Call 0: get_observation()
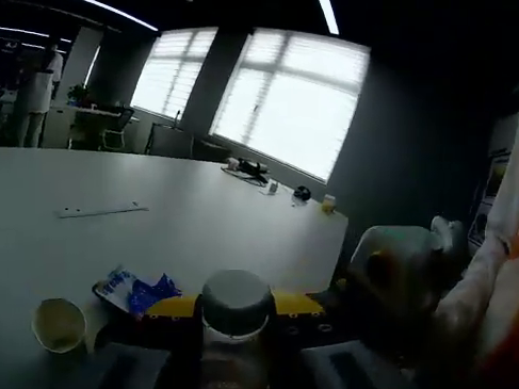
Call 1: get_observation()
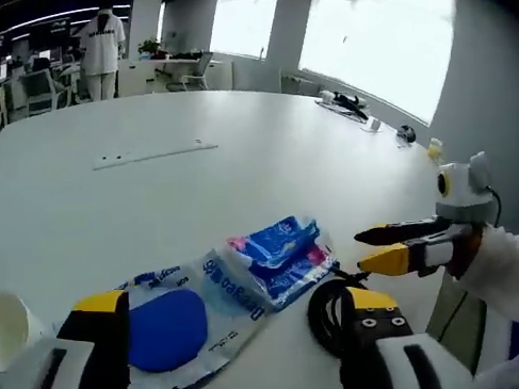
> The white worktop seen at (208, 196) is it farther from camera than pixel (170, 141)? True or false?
False
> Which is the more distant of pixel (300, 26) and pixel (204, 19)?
Pixel (204, 19)
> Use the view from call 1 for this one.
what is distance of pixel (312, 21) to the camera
2.2 meters
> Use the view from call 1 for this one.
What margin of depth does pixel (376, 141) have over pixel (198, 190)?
0.6 meters
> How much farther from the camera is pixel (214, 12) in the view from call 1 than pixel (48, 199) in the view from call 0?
3.0 meters
